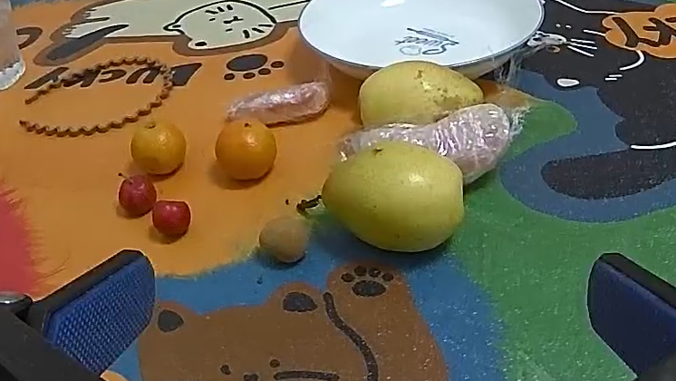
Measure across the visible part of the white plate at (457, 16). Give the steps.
Physical size ≈ 20.2 cm
Edge pixels: (299, 21), (540, 21)
Size in the image = 540 − 299 = 241 px
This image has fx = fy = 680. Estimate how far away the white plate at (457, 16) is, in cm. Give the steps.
Distance = focal length × physical size / size in the image = 680 × 20.2 / 241 = 57.0 cm
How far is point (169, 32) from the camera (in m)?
0.673
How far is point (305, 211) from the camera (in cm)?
42.2
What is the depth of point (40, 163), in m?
0.488
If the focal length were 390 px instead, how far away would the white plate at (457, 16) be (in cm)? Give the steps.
Distance = focal length × physical size / size in the image = 390 × 20.2 / 241 = 32.7 cm
